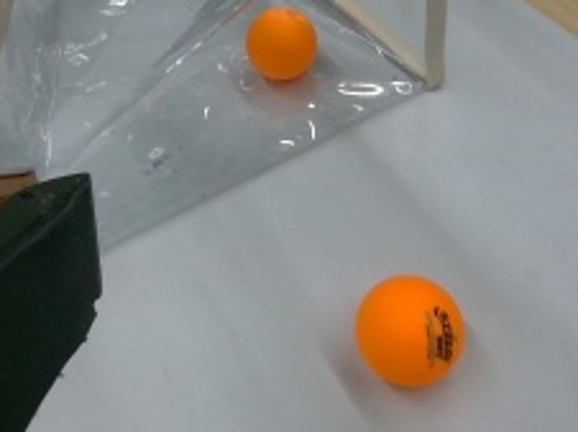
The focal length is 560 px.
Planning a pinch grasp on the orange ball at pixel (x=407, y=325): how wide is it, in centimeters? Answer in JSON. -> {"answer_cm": 3.7}
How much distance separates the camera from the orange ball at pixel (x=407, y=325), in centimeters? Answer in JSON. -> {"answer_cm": 19.3}
